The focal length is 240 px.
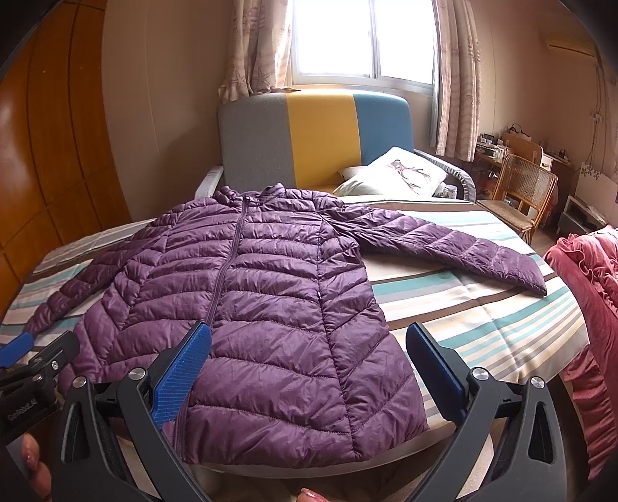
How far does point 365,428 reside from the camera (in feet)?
0.494

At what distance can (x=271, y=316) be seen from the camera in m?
0.257

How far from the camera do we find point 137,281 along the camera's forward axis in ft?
1.030

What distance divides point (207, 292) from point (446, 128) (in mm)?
1738

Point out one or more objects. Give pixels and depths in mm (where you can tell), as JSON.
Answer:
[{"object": "pink ruffled blanket", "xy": [586, 293]}, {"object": "white pillow", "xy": [390, 174], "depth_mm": 883}]

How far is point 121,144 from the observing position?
115.1 cm

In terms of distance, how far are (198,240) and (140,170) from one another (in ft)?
4.786

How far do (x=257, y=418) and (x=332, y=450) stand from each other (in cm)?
6.6

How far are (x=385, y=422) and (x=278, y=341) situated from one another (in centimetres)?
12.9

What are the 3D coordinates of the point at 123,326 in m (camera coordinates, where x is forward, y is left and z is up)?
(0.241, 0.255, -0.096)

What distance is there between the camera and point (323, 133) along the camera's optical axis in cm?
113.0

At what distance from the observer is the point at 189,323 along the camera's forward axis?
246mm

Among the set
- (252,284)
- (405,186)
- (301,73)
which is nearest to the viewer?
(252,284)

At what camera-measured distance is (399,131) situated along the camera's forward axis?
3.921ft

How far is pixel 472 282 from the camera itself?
332 millimetres

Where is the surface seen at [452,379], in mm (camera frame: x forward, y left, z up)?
(66, -52, -44)

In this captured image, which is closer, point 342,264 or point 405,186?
point 342,264

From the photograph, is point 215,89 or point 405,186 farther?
point 215,89
